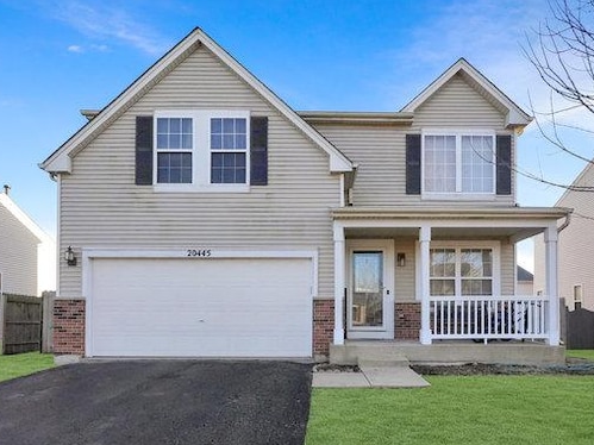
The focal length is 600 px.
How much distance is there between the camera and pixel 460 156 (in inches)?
557

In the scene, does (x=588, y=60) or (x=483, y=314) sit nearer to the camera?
(x=588, y=60)

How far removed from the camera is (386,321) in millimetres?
13895

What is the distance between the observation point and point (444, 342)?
512 inches

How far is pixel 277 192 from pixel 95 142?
402cm

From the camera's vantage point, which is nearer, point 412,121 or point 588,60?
point 588,60

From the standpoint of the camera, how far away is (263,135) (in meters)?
12.7

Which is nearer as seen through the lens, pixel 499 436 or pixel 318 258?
pixel 499 436

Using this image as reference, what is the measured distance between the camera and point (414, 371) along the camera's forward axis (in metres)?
10.6

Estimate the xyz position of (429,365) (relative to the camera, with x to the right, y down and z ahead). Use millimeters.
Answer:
(2534, 2749, 11340)

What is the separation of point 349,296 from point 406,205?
2.55 metres

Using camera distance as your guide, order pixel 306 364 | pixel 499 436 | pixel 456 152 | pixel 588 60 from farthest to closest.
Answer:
pixel 456 152 → pixel 306 364 → pixel 499 436 → pixel 588 60

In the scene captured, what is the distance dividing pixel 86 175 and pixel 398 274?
734 centimetres

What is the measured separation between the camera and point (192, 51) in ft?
42.2

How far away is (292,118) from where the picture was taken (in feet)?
41.3

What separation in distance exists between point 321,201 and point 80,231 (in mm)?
5121

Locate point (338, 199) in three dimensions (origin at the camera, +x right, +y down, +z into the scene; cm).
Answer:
(88, -49, 1251)

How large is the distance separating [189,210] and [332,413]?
6.53m

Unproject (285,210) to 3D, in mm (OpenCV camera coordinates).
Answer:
(-249, -263, 12583)

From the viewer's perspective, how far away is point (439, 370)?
10692 mm

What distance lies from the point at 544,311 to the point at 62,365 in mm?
9866

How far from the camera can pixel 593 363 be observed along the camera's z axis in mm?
11897

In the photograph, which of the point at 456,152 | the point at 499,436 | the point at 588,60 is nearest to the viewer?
the point at 588,60
